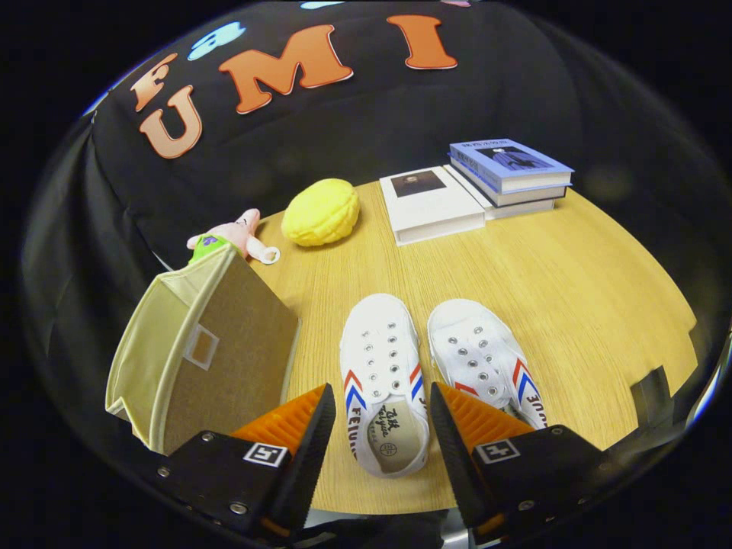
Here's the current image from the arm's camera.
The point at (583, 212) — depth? About 0.35m.
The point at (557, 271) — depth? About 0.28m.
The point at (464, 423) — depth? About 0.09m.
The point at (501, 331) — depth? About 0.21m.
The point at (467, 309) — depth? About 0.24m.
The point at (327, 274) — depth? About 0.42m.
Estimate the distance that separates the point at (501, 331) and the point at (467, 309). roughly 0.04m
